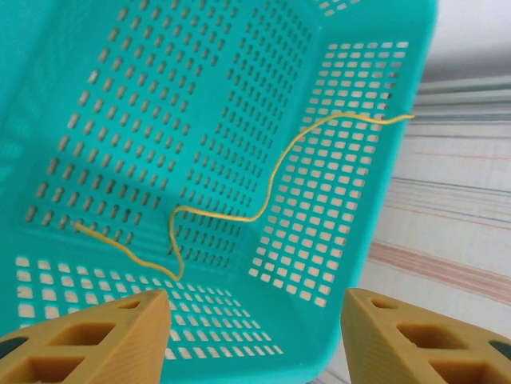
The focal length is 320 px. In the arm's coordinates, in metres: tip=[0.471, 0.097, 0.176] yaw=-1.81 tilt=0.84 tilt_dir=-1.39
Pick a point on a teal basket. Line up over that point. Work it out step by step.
Teal basket: at (144, 107)
Going straight down, the gripper lands at: (86, 215)
Gap right in the picture ~ 0.044 m
Gap up in the picture ~ 0.070 m
Picture right, in the arm's axes = (cos(yaw), sin(yaw)) = (cos(-1.81), sin(-1.81)) = (-0.237, -0.972)
Picture up, in the arm's axes = (-sin(yaw), cos(yaw)) = (0.972, -0.237)
Move = gap right * picture right + gap up * picture up = 0.044 * (-0.237, -0.972) + 0.070 * (0.972, -0.237) = (0.058, -0.059) m
New position = tip + move = (0.471, 0.097) + (0.058, -0.059) = (0.529, 0.038) m
Distance to move = sqrt(0.058**2 + (-0.059)**2) = 0.083 m
Already lined up (within 0.02 m)? 0.083 >= 0.02, so no
